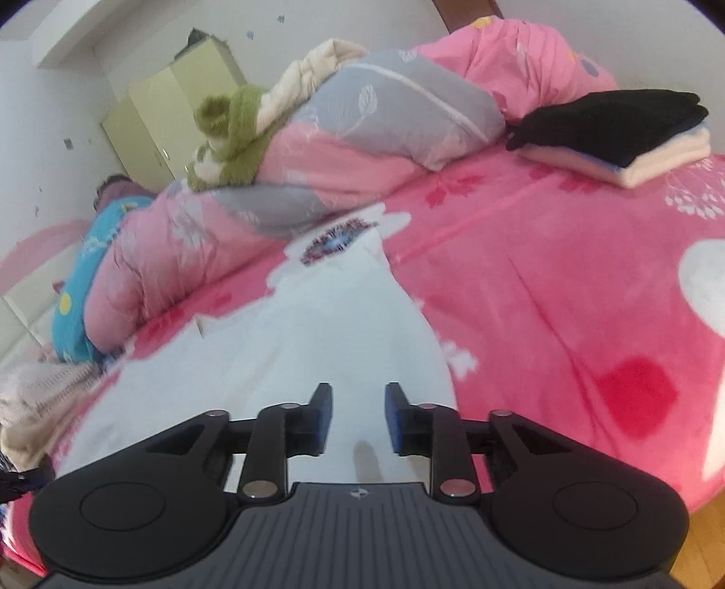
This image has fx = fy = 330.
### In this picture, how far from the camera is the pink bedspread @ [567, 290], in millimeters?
Maybe 215 millimeters.

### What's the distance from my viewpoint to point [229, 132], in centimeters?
It's 49.6 centimeters away.

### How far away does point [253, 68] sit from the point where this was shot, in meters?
2.022 meters from the camera.

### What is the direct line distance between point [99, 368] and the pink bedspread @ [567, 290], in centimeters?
Just about 91.1 centimeters.

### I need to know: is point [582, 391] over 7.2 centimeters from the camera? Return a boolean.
true

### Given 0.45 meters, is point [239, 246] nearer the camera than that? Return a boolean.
false

